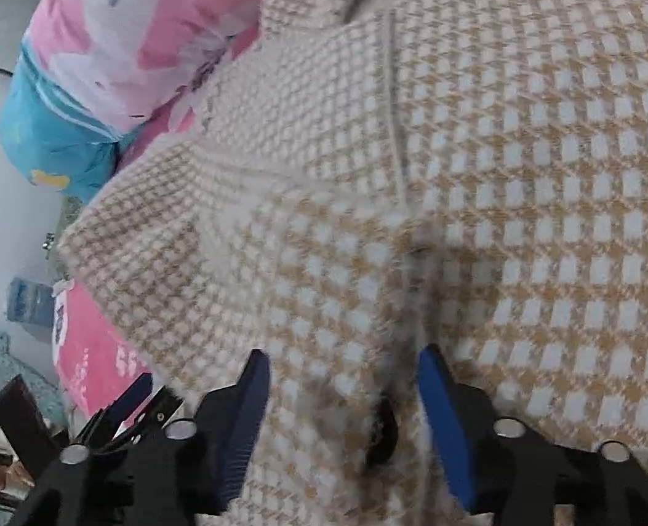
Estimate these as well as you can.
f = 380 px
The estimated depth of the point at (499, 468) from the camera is 6.6 cm.
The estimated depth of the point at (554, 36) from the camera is 11.5 cm.
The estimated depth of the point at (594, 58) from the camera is 10.1 cm.
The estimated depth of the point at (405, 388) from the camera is 12.6 cm.
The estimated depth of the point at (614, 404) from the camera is 8.1 cm.
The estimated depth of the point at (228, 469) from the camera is 7.2 cm.
